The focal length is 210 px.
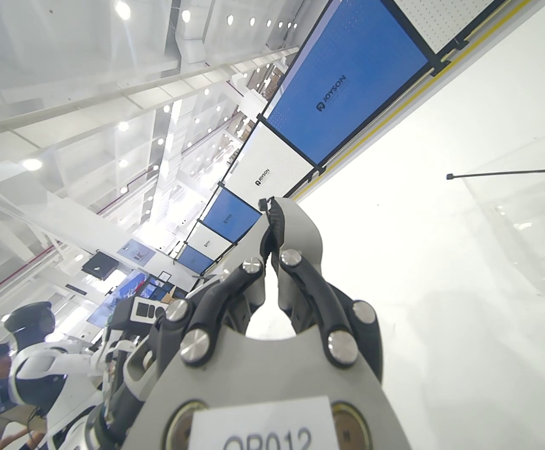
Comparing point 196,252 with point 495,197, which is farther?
point 196,252

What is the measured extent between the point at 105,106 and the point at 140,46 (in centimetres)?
191.0

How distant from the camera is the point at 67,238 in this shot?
442.7cm

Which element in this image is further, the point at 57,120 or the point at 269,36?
the point at 269,36

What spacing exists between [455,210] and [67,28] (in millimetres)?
7033

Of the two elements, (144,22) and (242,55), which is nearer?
(144,22)

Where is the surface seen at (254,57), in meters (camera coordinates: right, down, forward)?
(-0.805, -6.179, 7.369)

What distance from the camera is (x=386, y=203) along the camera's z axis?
290 millimetres

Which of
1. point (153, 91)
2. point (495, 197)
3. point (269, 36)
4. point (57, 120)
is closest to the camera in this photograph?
point (495, 197)

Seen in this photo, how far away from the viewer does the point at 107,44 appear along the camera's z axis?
4603 millimetres

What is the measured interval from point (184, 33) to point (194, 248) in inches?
241.04

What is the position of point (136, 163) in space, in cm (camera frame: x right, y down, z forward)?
(-482.1, -185.6, 659.4)

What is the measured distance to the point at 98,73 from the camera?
4952mm

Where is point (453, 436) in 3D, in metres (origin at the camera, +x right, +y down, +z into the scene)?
(0.108, 0.133, 0.114)

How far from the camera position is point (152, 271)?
4.949m

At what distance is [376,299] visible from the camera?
0.212 m

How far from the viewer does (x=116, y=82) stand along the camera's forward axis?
542.1 cm

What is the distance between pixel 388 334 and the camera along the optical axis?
180 millimetres

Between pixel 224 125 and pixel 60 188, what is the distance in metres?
5.469

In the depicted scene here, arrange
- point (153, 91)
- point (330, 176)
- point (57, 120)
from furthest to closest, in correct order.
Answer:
point (153, 91), point (57, 120), point (330, 176)

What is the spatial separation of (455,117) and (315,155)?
7.835ft

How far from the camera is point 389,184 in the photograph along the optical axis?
310 mm

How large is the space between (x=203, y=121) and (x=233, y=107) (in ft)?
4.527
